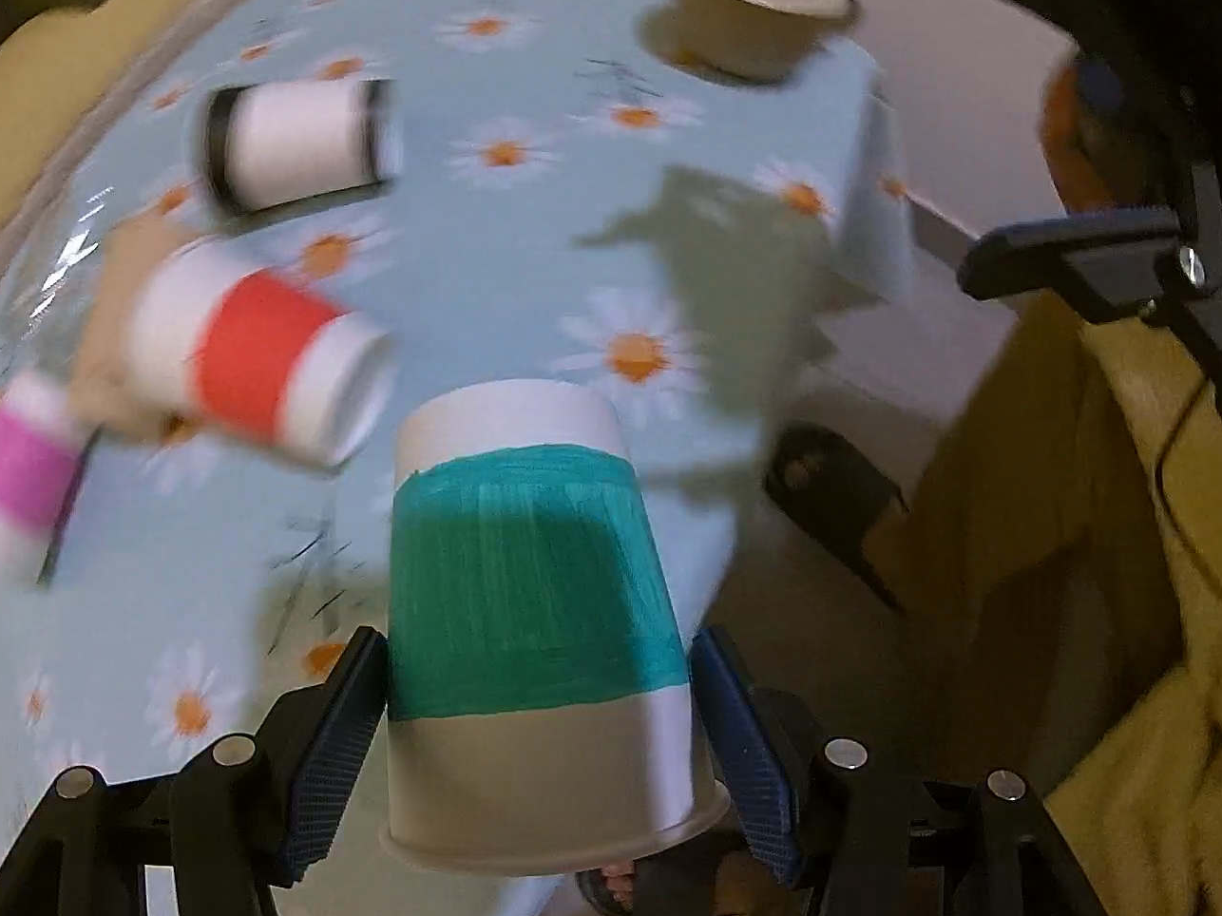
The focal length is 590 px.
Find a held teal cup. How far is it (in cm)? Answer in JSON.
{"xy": [533, 605], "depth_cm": 9.5}
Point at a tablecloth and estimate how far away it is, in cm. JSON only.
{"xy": [505, 273], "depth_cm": 24.8}
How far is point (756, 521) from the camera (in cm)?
64.4
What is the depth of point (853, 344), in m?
0.69
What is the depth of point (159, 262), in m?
0.18
